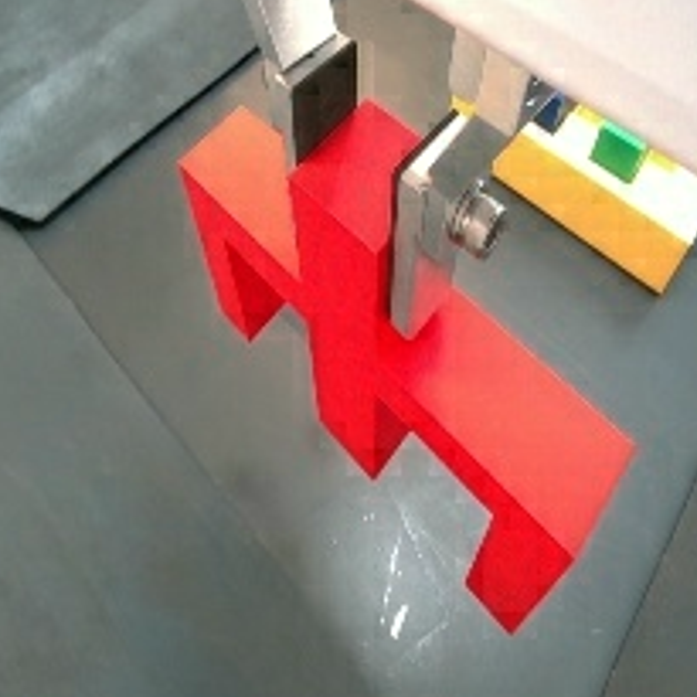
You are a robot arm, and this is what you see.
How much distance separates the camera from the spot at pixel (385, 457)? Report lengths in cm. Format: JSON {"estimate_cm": 20.7}
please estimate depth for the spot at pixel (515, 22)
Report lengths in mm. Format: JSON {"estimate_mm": 67}
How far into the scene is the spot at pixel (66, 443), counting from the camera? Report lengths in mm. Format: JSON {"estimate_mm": 342}
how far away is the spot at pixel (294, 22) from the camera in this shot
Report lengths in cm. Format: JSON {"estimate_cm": 12.5}
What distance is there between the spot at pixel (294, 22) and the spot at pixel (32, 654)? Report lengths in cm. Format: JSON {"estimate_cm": 23.9}
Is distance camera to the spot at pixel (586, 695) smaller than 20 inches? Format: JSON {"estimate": true}
